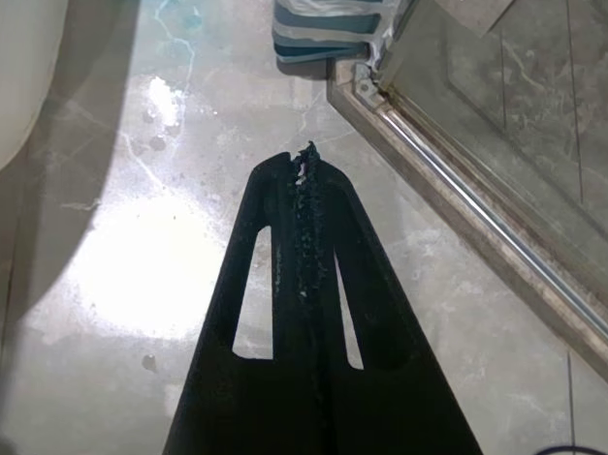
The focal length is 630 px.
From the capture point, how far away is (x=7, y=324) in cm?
63.8

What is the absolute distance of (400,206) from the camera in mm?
696

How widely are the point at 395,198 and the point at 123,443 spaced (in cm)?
38.1

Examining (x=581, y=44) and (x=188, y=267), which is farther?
(x=188, y=267)

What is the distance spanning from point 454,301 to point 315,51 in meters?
0.300

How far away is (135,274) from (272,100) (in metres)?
0.249

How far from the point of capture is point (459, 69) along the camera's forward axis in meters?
0.532

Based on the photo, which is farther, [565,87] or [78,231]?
[78,231]

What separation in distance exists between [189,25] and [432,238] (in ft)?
1.208

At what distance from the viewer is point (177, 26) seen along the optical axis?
720 millimetres

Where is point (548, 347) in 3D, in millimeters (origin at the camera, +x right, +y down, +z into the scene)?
(244, 120, 669)

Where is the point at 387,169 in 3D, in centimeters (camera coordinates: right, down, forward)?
(9.0, -6.5, 70.6)

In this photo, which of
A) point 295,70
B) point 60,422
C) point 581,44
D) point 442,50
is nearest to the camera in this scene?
point 581,44

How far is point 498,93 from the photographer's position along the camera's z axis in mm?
518

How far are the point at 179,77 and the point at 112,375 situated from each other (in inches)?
13.27

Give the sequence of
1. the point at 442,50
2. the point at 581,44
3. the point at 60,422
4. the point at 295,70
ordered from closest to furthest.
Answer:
1. the point at 581,44
2. the point at 442,50
3. the point at 60,422
4. the point at 295,70

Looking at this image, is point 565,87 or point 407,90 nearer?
point 565,87

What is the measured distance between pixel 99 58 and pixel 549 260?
52.7cm

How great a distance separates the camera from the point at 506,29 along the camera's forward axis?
457mm

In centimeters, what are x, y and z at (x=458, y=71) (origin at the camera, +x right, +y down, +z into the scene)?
(12.7, -13.1, 53.7)

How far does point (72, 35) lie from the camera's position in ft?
2.307

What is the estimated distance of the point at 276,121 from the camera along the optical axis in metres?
0.710

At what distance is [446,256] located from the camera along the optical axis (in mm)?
685
